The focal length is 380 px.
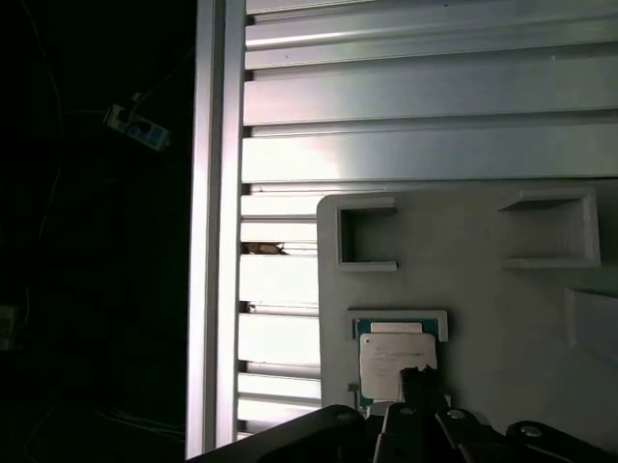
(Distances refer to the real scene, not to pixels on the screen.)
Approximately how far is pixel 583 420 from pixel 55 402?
1.40m

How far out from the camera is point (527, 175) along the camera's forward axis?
0.22 m

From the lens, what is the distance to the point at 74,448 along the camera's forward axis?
1146 millimetres

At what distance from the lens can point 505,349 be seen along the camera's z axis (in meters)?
0.21

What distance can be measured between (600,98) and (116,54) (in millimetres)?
1332

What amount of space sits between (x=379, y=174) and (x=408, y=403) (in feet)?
0.51

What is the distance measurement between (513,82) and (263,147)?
0.16 metres

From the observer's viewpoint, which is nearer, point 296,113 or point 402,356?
point 402,356

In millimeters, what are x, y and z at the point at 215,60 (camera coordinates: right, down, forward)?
(-62, -122, 259)

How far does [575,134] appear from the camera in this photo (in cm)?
21.5

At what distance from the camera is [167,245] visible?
1.11 m

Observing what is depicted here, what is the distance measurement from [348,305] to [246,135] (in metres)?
0.13

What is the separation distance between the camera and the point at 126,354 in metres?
1.12

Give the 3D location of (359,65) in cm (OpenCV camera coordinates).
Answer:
(3.4, -11.2, 24.4)

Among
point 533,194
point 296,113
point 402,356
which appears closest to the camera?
point 533,194

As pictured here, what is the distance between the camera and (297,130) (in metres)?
0.25

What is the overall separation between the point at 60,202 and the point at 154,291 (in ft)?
1.46

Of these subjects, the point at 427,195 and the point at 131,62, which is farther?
the point at 131,62

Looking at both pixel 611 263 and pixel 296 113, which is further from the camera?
pixel 296 113

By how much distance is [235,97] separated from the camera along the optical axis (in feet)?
0.84

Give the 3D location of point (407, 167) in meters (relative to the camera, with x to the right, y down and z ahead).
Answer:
(0.061, -0.044, 0.236)

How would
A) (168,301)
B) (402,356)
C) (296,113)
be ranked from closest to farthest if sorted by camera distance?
(402,356)
(296,113)
(168,301)

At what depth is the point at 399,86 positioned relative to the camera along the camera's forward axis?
0.24 meters
